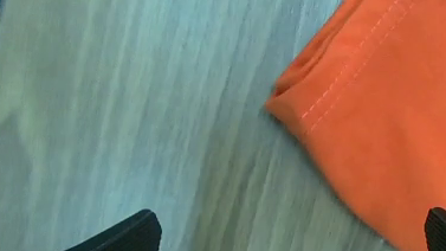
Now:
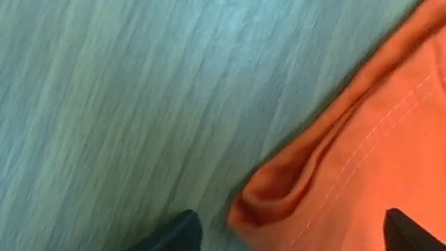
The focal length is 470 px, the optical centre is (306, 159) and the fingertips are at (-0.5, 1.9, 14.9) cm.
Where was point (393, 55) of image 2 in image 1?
out of view
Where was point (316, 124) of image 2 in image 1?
[333, 19]
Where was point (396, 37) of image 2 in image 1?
out of view
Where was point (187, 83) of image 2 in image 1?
[226, 3]
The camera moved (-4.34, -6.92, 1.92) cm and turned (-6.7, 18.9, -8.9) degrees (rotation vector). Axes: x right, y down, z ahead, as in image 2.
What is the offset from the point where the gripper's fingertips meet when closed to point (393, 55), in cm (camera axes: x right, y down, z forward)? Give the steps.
Match in image 1: out of view, so can't triangulate
Depth by eye ≈ 16.4 cm
Right of the camera = (x − centre x) × depth / focal length = (393 − 306) × 16.4 / 470 = 3.0 cm
Down from the camera = (y − centre y) × depth / focal length = (55 − 159) × 16.4 / 470 = -3.6 cm
Offset = (right, down, depth) − fingertips = (3.0, -3.6, 16.4) − (-0.5, 1.9, 14.9) = (3.5, -5.5, 1.5) cm
Between the fingers? no
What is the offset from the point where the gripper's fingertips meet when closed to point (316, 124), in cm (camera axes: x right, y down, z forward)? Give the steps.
Match in image 1: (333, 19)
Lens distortion: small
With the camera's turn undone = (333, 19) rotated by (6.7, -18.9, 8.9) degrees = (201, -55)
Disparity in y = -55 − 124 = -179 px
Pixels from centre = -55 − 159 = -214 px
Depth = (focal length × move down − pixels from centre × move ahead) / disparity = (470 × (-6.92) − (-214) × 1.92) / (-179) = (-3252.4 − (-410.88)) / (-179) = -2841.52 / (-179) = 15.9 cm
Right of the camera = (x − centre x) × depth / focal length = (316 − 306) × 15.9 / 470 = 0.3 cm
Down from the camera = (y − centre y) × depth / focal length = (124 − 159) × 15.9 / 470 = -1.2 cm
Offset = (right, down, depth) − fingertips = (0.3, -1.2, 15.9) − (-0.5, 1.9, 14.9) = (0.8, -3.1, 1.0) cm
Between the fingers? no
